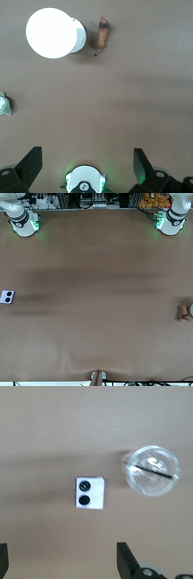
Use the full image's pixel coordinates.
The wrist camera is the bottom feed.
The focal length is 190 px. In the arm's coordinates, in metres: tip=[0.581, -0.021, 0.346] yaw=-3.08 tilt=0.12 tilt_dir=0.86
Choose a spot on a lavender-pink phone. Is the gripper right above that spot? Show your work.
Lavender-pink phone: pixel (90, 492)
Going straight down, the gripper lands at: (79, 475)
Offset right in the picture ≈ 0.027 m
Offset up in the picture ≈ -0.046 m
Picture right, in the arm's axes = (cos(yaw), sin(yaw)) = (cos(-3.08), sin(-3.08)) = (-0.998, -0.062)
Picture up, in the arm's axes = (-sin(yaw), cos(yaw)) = (0.062, -0.998)
Move = offset right × picture right + offset up × picture up = 0.027 × (-0.998, -0.062) + (-0.046) × (0.062, -0.998) = (-0.030, 0.044) m
Target = tip + move = (0.581, -0.021) + (-0.030, 0.044) = (0.551, 0.023) m
Length of the move = √((-0.030)² + 0.044²) = 0.053 m
Lined up (within 0.02 m)? 0.053 ≥ 0.02, so no
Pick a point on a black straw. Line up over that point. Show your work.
Black straw: pixel (152, 470)
Going straight down, the gripper lands at: (79, 475)
Offset right in the picture ≈ 0.144 m
Offset up in the picture ≈ 0.034 m
Picture right, in the arm's axes = (cos(yaw), sin(yaw)) = (cos(-3.08), sin(-3.08)) = (-0.998, -0.062)
Picture up, in the arm's axes = (-sin(yaw), cos(yaw)) = (0.062, -0.998)
Move = offset right × picture right + offset up × picture up = 0.144 × (-0.998, -0.062) + 0.034 × (0.062, -0.998) = (-0.142, -0.043) m
Target = tip + move = (0.581, -0.021) + (-0.142, -0.043) = (0.439, -0.064) m
Length of the move = √((-0.142)² + (-0.043)²) = 0.148 m
Lined up before the move (within 0.02 m)? 0.148 ≥ 0.02, so no
